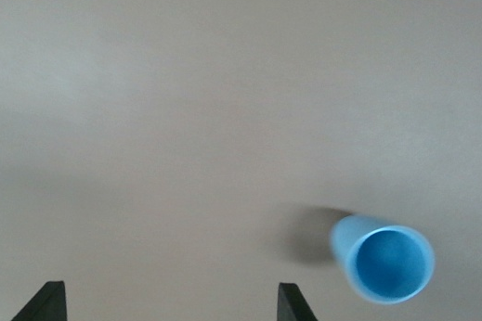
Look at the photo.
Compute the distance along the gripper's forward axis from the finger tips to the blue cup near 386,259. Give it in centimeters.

23.2 centimeters

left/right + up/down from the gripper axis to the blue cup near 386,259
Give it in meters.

right: 0.225 meters / down: 0.060 meters

